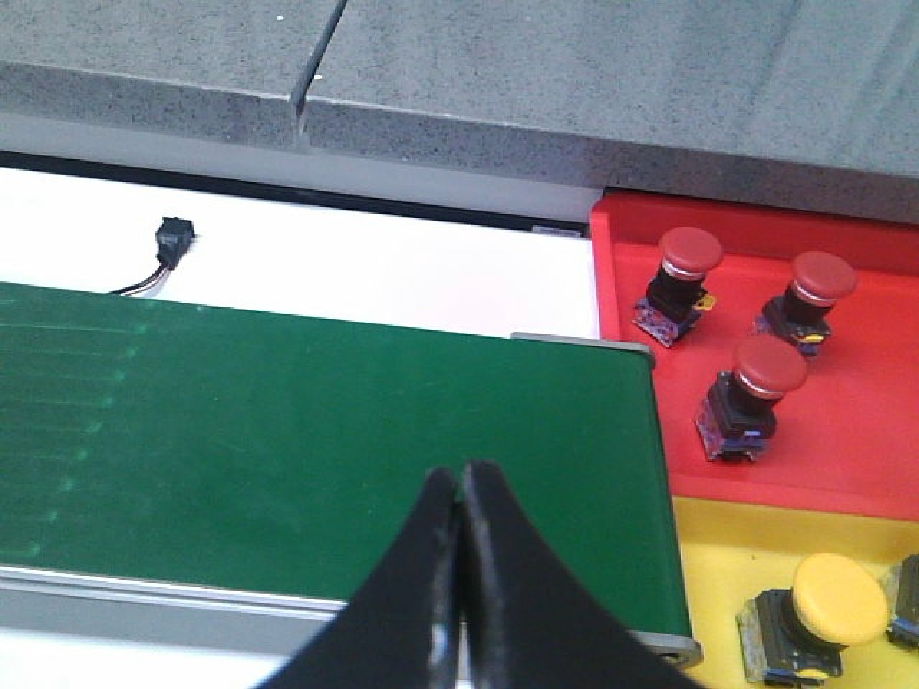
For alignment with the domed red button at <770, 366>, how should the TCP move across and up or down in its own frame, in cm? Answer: right by 15.9, down by 7.8
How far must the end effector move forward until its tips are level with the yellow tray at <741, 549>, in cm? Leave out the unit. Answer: 22.0
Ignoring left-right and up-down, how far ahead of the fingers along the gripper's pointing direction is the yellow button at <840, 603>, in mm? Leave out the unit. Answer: 135
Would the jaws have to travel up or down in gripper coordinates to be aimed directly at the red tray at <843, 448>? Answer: down
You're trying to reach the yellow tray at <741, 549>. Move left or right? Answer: right
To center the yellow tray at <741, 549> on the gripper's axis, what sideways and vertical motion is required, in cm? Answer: right by 14.9, down by 17.4
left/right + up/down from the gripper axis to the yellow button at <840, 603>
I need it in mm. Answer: right by 152, down by 135
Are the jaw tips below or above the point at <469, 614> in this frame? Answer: Above.
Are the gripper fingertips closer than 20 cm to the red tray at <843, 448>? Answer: No.
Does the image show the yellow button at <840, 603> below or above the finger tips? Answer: Below.
